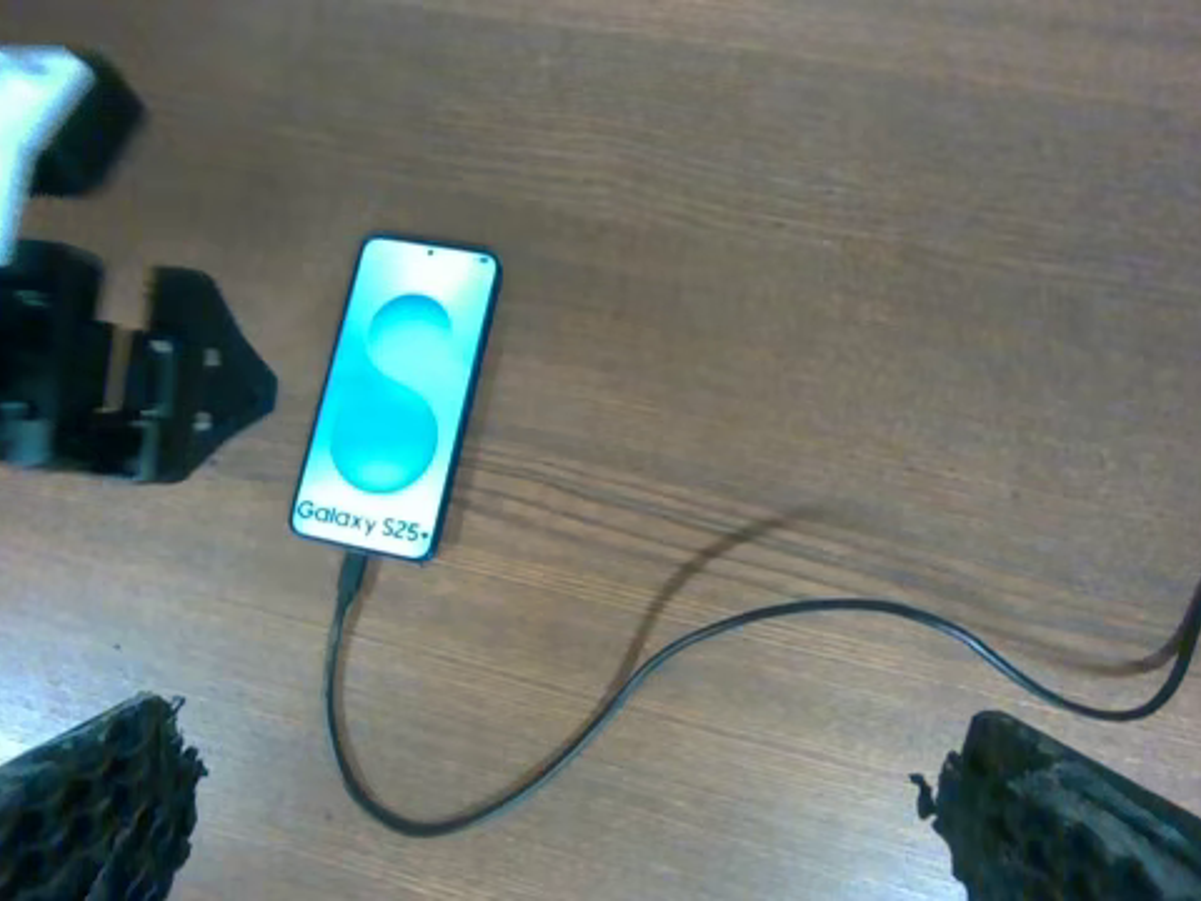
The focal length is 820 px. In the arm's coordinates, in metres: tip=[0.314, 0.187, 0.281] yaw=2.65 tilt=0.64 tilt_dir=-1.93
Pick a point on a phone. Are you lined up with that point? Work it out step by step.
Phone: at (424, 286)
Going straight down, the gripper lands at: (636, 648)
Gap right in the picture ~ -0.107 m
Gap up in the picture ~ 0.178 m
Picture right, in the arm's axes = (cos(yaw), sin(yaw)) = (cos(2.65), sin(2.65)) = (-0.882, 0.472)
Picture up, in the arm's axes = (-sin(yaw), cos(yaw)) = (-0.472, -0.882)
Move = gap right * picture right + gap up * picture up = -0.107 * (-0.882, 0.472) + 0.178 * (-0.472, -0.882) = (0.010, -0.207) m
New position = tip + move = (0.314, 0.187) + (0.010, -0.207) = (0.324, -0.020) m
Distance to move = sqrt(0.010**2 + (-0.207)**2) = 0.207 m
Lined up (within 0.02 m)? 0.207 >= 0.02, so no
